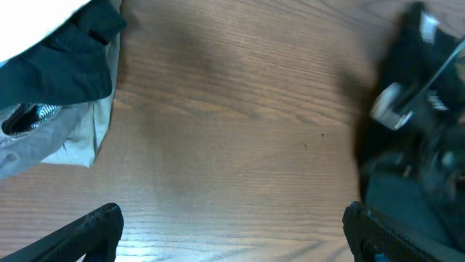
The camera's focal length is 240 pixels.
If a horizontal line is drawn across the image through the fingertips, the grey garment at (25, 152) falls above it.
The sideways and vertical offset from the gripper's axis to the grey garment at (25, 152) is 187 mm to the left and 37 mm down.
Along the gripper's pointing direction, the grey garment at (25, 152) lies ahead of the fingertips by 109 mm.
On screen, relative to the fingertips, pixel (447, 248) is lower.
